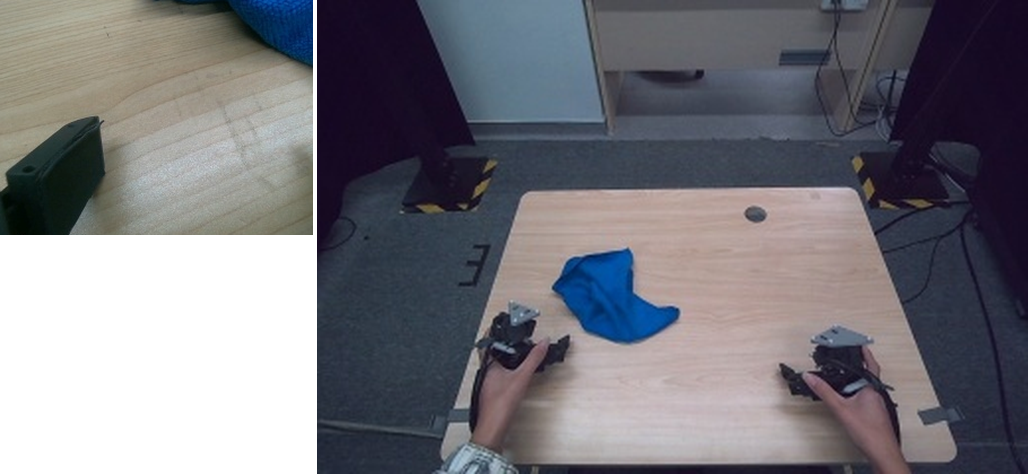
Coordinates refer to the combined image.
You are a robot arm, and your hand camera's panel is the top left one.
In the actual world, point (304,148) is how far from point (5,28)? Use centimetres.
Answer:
approximately 16.4 centimetres
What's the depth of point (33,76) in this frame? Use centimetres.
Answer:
approximately 12.8 centimetres
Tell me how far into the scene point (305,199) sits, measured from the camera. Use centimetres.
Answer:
approximately 8.8 centimetres
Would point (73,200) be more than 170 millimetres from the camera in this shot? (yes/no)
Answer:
no
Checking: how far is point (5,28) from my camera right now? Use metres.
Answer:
approximately 0.144 metres
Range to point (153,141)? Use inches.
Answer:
approximately 4.2 inches
